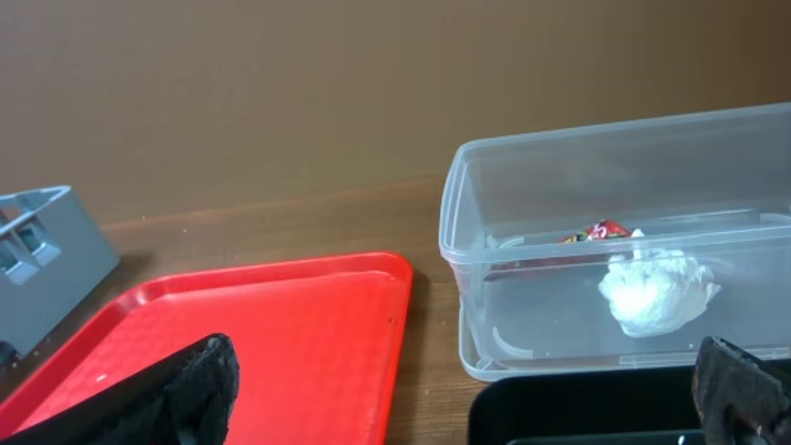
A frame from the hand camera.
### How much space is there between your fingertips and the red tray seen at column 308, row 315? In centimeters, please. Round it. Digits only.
36

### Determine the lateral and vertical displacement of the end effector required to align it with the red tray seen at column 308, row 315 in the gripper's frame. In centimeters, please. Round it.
left by 14 / down by 20

